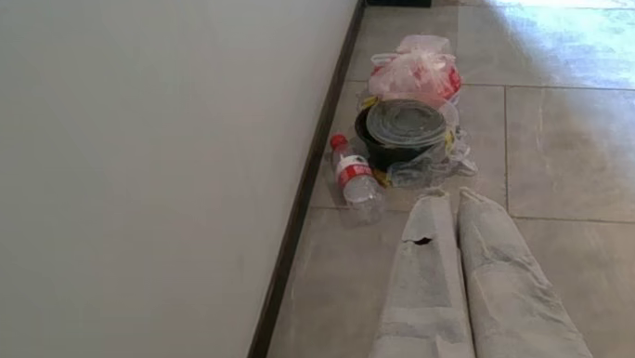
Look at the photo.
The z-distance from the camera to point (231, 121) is 31 in.
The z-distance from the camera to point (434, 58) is 49 in.
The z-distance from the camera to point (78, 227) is 19 in.
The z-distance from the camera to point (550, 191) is 42 in.
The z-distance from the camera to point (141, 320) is 22 in.
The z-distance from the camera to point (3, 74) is 16 in.
